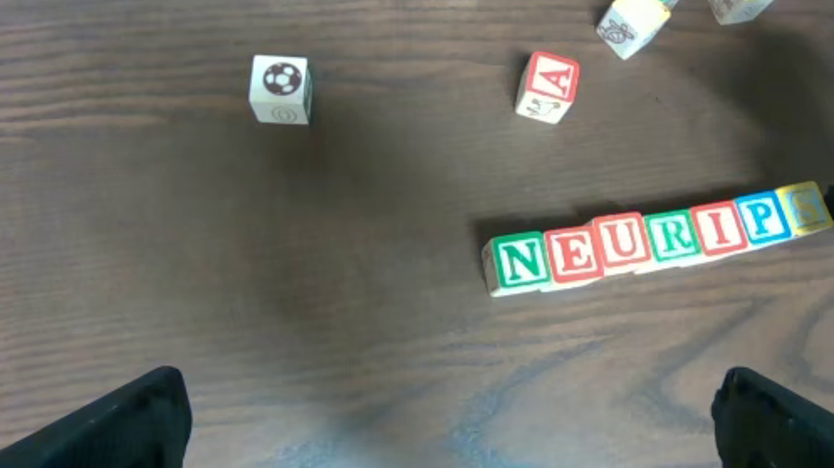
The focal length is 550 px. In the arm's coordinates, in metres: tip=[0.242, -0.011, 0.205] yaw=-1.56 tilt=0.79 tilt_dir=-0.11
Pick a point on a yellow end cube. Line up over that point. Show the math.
Yellow end cube: pixel (807, 207)
Spot straight below the gripper: (396, 394)
Gap right in the image ≈ 0.242 m
Gap up in the image ≈ 0.107 m
Image right, in the arm's axes = (cos(yaw), sin(yaw)) = (cos(-1.56), sin(-1.56)) = (0.011, -1.000)
Image up, in the arm's axes = (-sin(yaw), cos(yaw)) = (1.000, 0.011)
Move = gap right × image right + gap up × image up = 0.242 × (0.011, -1.000) + 0.107 × (1.000, 0.011) = (0.110, -0.241) m
Target = tip + move = (0.242, -0.011) + (0.110, -0.241) = (0.352, -0.252) m
Distance to move = √(0.110² + (-0.241)²) = 0.265 m
Lined up already (within 0.02 m)? 0.265 ≥ 0.02, so no
